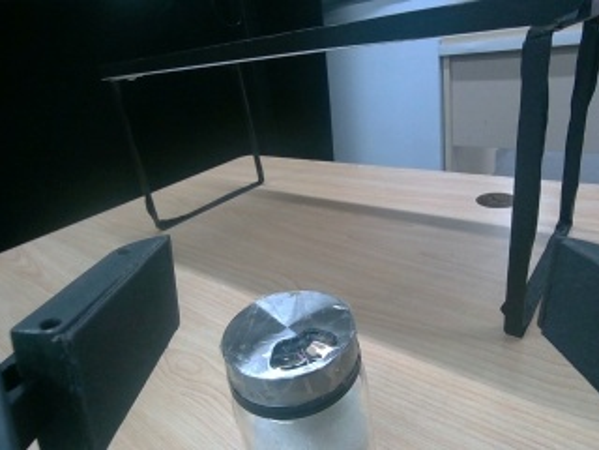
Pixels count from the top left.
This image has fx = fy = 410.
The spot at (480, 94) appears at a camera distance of 1.62 meters.
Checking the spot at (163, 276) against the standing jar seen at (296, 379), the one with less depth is the spot at (163, 276).
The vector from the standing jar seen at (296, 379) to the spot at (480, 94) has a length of 1.73 meters.
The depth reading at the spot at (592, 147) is 1.43 meters.
